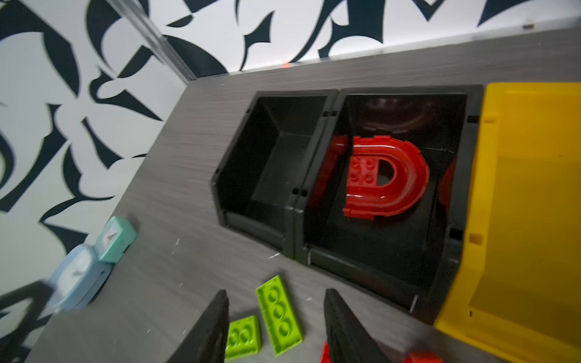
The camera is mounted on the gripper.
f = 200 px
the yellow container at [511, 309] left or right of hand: right
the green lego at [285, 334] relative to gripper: 10 millimetres right; 140 millimetres down; 62 millimetres forward
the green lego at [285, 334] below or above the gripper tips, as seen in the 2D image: below
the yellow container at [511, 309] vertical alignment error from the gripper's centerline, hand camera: 65 millimetres down
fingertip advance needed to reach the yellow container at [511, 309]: 37 millimetres
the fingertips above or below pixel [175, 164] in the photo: below
